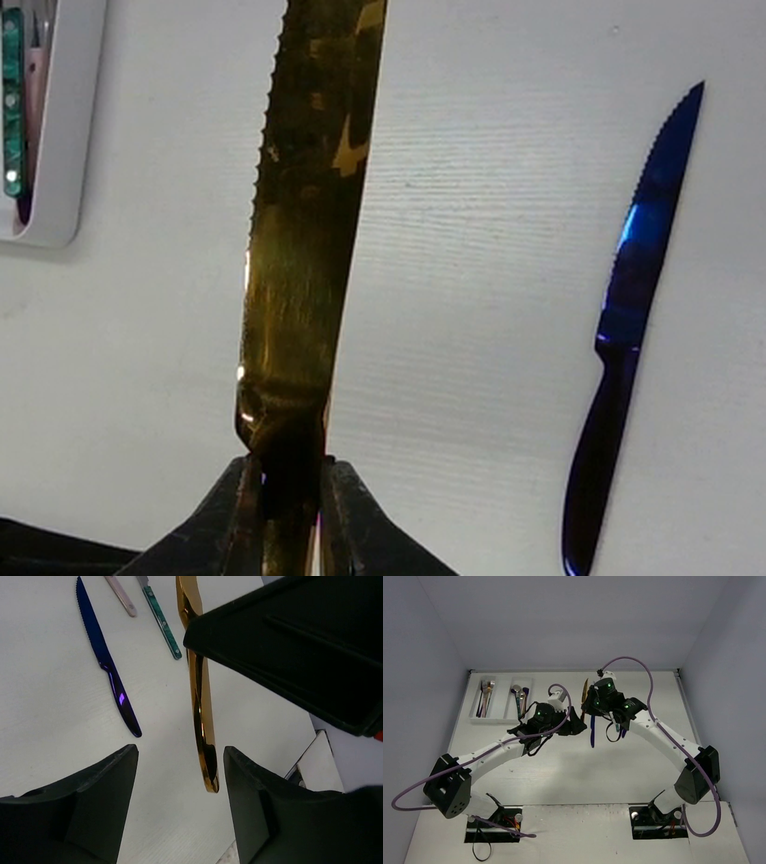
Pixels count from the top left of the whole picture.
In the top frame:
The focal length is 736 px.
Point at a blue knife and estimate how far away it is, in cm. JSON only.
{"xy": [623, 322], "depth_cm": 31.0}
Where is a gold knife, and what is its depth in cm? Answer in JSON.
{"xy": [317, 209], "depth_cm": 12.3}
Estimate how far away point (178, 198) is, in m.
0.411
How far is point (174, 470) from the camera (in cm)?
41.2
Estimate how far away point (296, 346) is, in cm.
12.9
